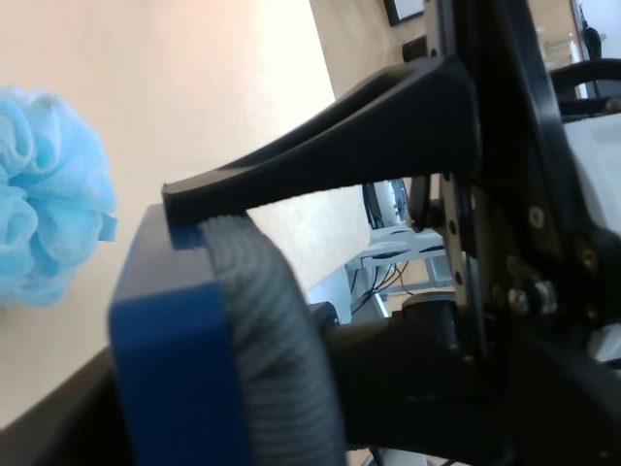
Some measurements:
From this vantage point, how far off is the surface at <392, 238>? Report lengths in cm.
124.0 centimeters.
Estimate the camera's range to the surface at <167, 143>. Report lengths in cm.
53.8 centimeters or so.
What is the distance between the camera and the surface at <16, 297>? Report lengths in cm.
Approximately 33.0 centimeters.
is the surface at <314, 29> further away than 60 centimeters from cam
Yep
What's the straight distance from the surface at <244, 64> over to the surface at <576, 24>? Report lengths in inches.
roughly 157.3 inches
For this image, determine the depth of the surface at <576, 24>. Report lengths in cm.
Close to 400.1 centimeters.
